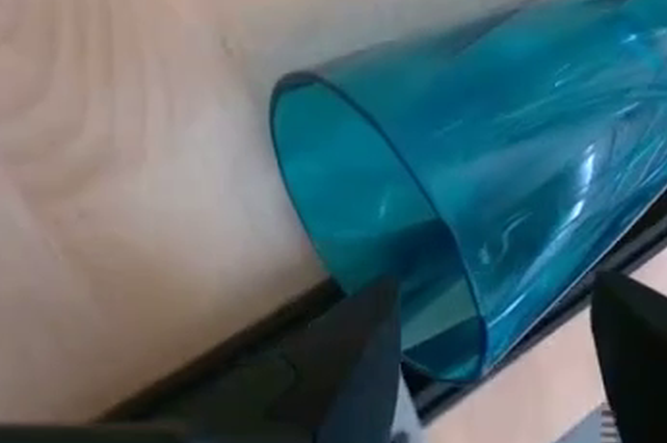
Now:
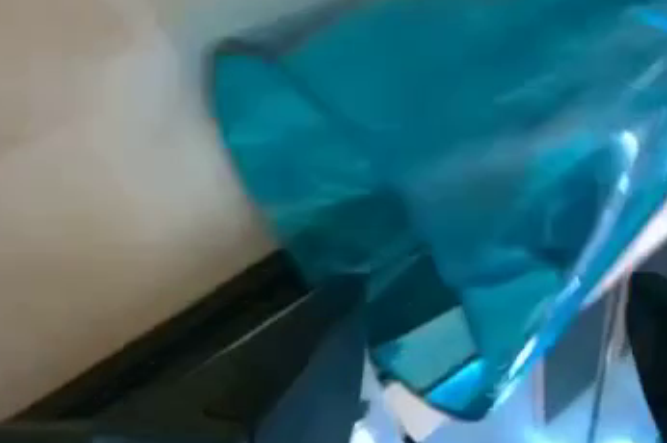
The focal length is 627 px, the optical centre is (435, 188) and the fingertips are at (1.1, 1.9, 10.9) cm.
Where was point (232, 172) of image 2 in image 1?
[285, 201]
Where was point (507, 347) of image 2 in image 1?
[496, 305]
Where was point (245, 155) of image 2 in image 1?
[297, 182]
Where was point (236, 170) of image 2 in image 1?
[288, 198]
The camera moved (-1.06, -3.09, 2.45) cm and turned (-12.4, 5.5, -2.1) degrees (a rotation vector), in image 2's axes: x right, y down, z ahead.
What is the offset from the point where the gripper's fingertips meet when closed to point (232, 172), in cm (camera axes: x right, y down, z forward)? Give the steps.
Match in image 1: (285, 201)
Lens distortion: small
With the camera's turn undone = (285, 201) rotated by (12.4, -5.5, 2.1) degrees = (218, 55)
Disparity in y = 55 - 172 = -117 px
Pixels from centre = 55 - 188 = -133 px
Depth = (focal length * move down - pixels from centre * move ahead) / disparity = (627 * (-3.09) - (-133) * 2.45) / (-117) = (-1937.43 - (-325.85)) / (-117) = -1611.58 / (-117) = 13.8 cm
Right of the camera = (x - centre x) * depth / focal length = (232 - 435) * 13.8 / 627 = -4.5 cm
Down from the camera = (y - centre y) * depth / focal length = (172 - 188) * 13.8 / 627 = -0.4 cm
From the fingertips = (right, down, depth) - fingertips = (-4.5, -0.4, 13.8) - (1.1, 1.9, 10.9) = (-5.6, -2.3, 2.9) cm
Is that point where the fingertips would close? no
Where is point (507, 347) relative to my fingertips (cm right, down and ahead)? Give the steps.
Match in image 1: (496, 305)
Lens distortion: small
With the camera's turn undone = (496, 305) rotated by (12.4, -5.5, 2.1) degrees = (433, 169)
Disparity in y = 169 - 347 = -178 px
Pixels from centre = 169 - 188 = -19 px
Depth = (focal length * move down - pixels from centre * move ahead) / disparity = (627 * (-3.09) - (-19) * 2.45) / (-178) = (-1937.43 - (-46.55)) / (-178) = -1890.88 / (-178) = 10.6 cm
Right of the camera = (x - centre x) * depth / focal length = (507 - 435) * 10.6 / 627 = 1.2 cm
Down from the camera = (y - centre y) * depth / focal length = (347 - 188) * 10.6 / 627 = 2.7 cm
From the fingertips = (right, down, depth) - fingertips = (1.2, 2.7, 10.6) - (1.1, 1.9, 10.9) = (0.1, 0.8, -0.3) cm
Is that point where the fingertips would close? yes
